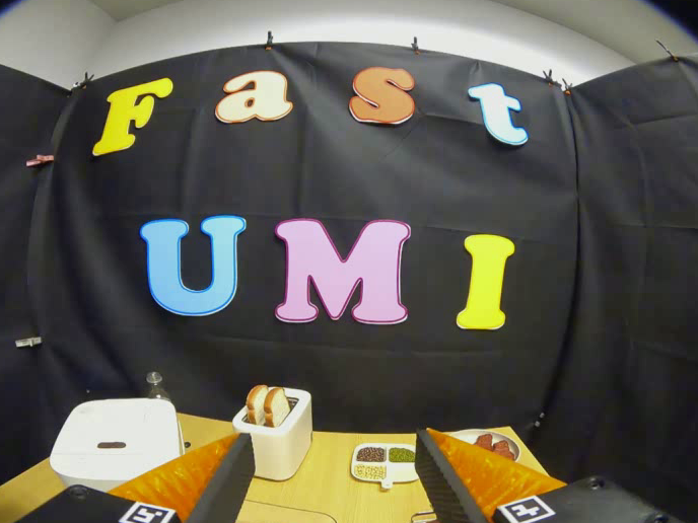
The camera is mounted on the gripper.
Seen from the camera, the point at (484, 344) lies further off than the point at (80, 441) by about 58 cm.
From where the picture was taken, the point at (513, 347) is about 88 cm away.
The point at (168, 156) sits 85 cm from the camera.
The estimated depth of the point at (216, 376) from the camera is 88 cm.
